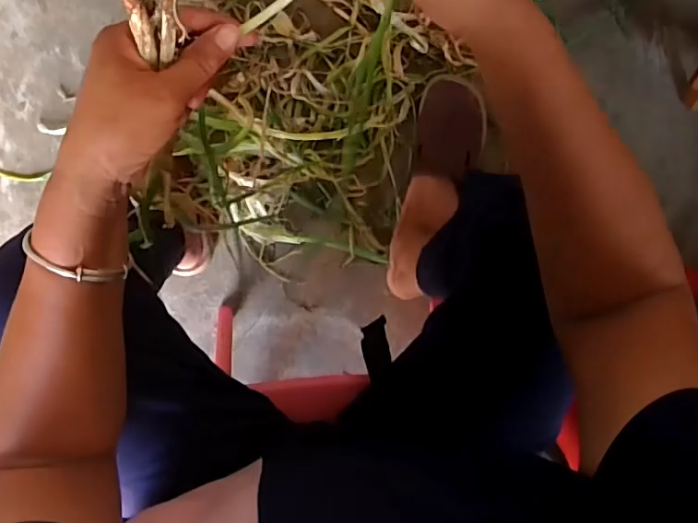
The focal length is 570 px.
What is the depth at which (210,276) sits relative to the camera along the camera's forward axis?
2.713 feet

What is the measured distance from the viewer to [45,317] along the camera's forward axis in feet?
0.929

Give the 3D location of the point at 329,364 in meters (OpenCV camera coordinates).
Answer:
(-0.025, 0.159, 0.881)

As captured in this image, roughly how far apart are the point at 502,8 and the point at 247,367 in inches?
28.17

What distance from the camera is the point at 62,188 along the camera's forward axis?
26.3 centimetres

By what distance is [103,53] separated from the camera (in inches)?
10.11

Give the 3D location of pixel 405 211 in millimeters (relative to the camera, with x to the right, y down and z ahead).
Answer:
(80, -66, 778)

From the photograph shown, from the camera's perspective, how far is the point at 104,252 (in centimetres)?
29.1

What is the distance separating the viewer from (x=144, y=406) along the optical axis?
0.412 meters

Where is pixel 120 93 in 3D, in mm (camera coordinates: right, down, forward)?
(-110, -83, 253)

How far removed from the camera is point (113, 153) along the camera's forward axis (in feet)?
0.849

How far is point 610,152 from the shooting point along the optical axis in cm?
28.5

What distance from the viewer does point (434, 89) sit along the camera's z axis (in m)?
0.759
